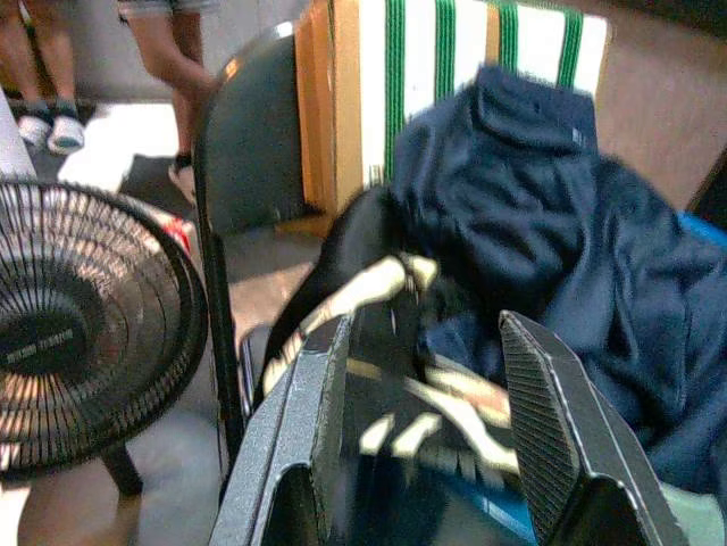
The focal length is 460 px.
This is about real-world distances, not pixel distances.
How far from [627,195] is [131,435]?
595 millimetres

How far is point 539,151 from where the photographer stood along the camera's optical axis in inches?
11.91

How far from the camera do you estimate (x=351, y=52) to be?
31.8 cm

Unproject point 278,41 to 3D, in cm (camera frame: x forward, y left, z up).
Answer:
(39.6, 7.8, 19.8)

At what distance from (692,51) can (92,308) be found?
0.68 meters

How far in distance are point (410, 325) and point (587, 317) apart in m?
0.08

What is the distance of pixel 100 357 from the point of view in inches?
20.33

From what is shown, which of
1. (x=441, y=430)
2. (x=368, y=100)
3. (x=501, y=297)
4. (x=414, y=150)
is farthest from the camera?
(x=368, y=100)

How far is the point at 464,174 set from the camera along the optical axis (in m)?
0.29

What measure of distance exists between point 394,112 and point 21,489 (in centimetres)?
87.7

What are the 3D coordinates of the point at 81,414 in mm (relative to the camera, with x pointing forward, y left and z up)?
(524, 330, -164)

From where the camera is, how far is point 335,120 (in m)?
0.33

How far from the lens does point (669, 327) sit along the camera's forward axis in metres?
0.23

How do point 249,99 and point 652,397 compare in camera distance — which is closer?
point 652,397

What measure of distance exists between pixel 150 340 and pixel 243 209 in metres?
0.23

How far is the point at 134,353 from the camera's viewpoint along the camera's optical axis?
1.758 feet

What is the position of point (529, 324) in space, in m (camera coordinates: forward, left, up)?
(0.099, -0.034, -0.011)

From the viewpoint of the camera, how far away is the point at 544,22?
35.4 cm

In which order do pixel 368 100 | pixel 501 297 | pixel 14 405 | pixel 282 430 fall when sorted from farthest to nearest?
1. pixel 14 405
2. pixel 368 100
3. pixel 501 297
4. pixel 282 430

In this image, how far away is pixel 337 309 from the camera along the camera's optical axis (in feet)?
0.61

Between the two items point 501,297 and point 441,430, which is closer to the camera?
point 441,430

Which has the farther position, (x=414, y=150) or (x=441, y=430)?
(x=414, y=150)

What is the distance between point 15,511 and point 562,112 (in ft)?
3.15
